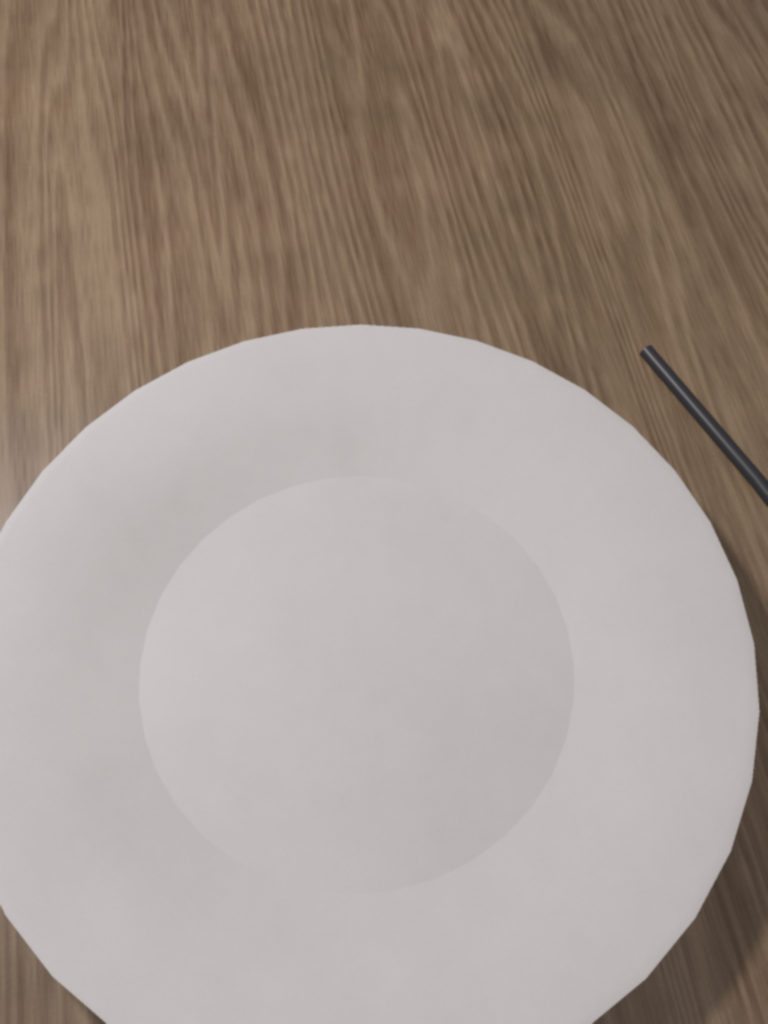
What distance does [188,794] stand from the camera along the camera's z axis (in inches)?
12.23

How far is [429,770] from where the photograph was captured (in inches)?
12.33

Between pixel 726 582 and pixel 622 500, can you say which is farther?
pixel 622 500

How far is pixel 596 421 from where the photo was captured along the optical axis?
0.350 meters

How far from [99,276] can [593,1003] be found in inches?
12.31

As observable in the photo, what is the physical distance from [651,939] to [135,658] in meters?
0.175

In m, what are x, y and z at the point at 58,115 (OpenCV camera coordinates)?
(-0.143, -0.175, 0.453)

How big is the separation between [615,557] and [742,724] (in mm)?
67

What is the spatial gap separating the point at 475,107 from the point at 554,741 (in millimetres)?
284

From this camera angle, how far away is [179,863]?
0.978 feet

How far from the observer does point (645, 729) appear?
311 mm

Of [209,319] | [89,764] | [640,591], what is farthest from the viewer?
[209,319]

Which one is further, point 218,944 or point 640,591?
point 640,591

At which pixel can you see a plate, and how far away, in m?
(365, 693), 0.325 m

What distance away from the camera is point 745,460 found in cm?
36.1

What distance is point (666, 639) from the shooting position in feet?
1.054

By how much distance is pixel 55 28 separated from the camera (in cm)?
48.0

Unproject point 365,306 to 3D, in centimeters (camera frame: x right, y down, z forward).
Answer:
(-0.7, -8.0, 40.2)
